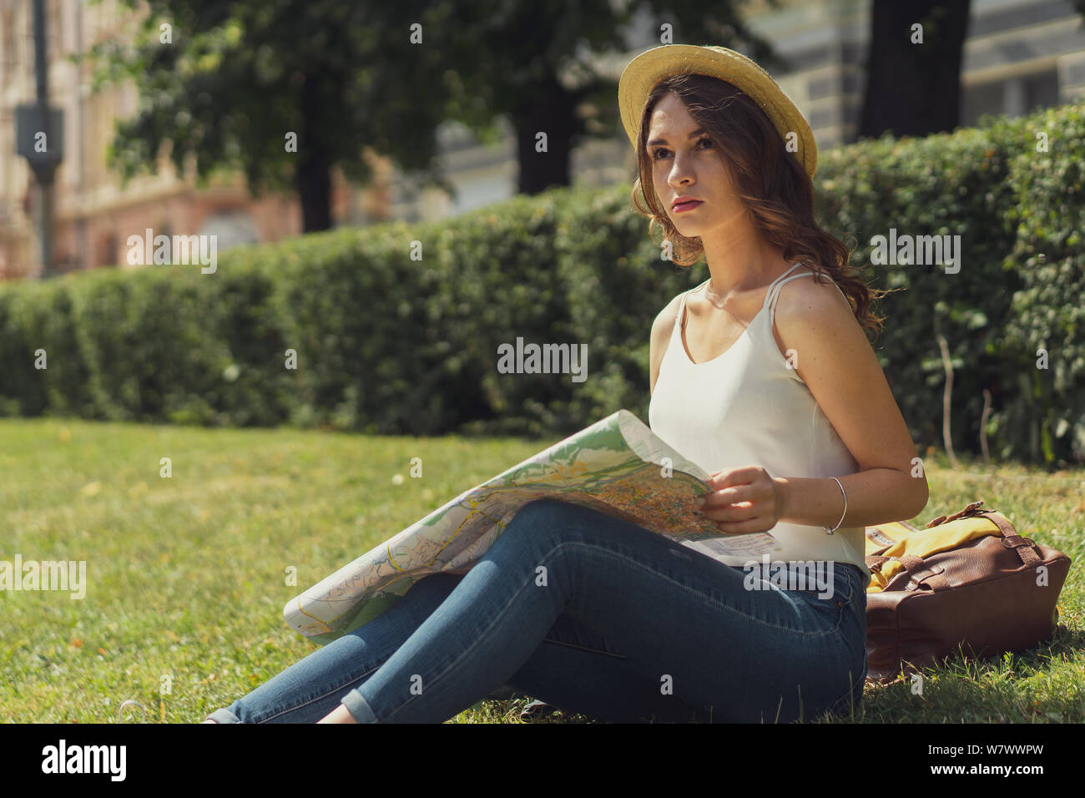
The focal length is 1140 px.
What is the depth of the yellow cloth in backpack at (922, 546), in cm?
313.5
